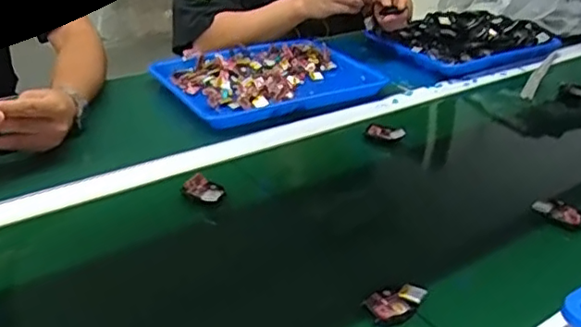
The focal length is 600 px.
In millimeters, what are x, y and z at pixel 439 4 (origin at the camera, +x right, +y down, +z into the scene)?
(366, -391, 1476)

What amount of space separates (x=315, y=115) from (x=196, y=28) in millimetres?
378

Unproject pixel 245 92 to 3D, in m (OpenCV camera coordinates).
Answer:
(-0.067, -0.106, 0.903)

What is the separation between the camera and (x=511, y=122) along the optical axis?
1360 millimetres

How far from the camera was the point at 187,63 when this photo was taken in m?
0.99

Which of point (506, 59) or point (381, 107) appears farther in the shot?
point (506, 59)

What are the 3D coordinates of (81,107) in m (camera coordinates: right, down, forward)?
(-0.274, -0.073, 0.790)

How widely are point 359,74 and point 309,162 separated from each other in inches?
17.41

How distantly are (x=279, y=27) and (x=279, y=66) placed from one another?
13.3 cm

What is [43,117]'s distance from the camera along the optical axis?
27.49 inches

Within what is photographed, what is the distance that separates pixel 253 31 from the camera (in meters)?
1.10

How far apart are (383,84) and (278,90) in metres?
0.18

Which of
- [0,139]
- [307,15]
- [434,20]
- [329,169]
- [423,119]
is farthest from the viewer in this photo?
[423,119]

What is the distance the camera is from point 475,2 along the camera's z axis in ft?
4.41

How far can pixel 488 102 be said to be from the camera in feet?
4.59

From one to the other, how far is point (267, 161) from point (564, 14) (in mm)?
702

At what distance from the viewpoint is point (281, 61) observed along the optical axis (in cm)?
100.3

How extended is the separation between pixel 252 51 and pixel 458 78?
1.174 feet

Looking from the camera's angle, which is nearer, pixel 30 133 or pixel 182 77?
pixel 30 133

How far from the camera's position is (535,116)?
4.300 feet

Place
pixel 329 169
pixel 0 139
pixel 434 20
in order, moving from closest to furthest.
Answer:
pixel 0 139, pixel 434 20, pixel 329 169

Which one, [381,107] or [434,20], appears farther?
[434,20]

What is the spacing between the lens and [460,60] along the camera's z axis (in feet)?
3.55
